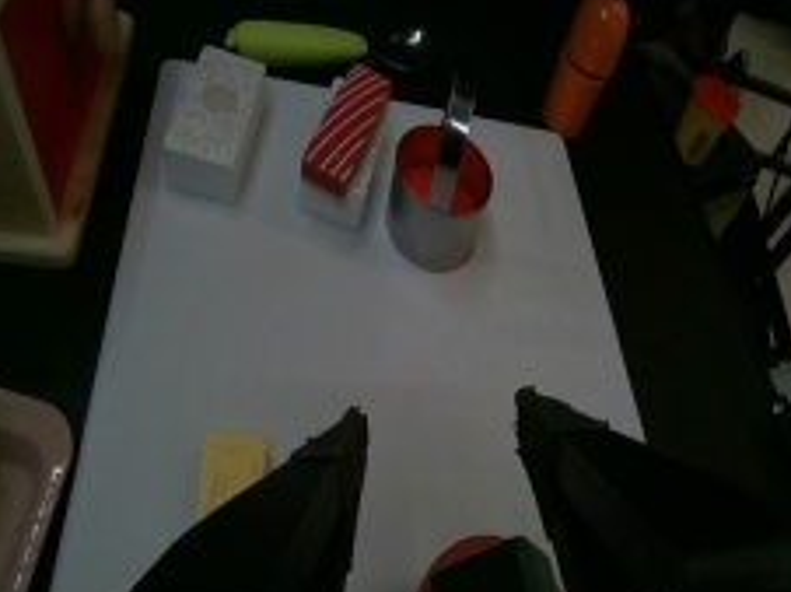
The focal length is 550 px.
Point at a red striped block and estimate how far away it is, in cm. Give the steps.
Location: (334, 159)
Opposite edges: (323, 118), (370, 141)
Apparent size = √((370 − 323)² + (141 − 118)²) = 52 px
True size ≈ 2.8 cm
Depth = focal length × true size ÷ apparent size = 550 × 2.8 ÷ 52 = 29.6 cm
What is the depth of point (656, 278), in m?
0.373
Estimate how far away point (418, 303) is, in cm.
31.0
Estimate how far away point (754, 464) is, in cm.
32.4
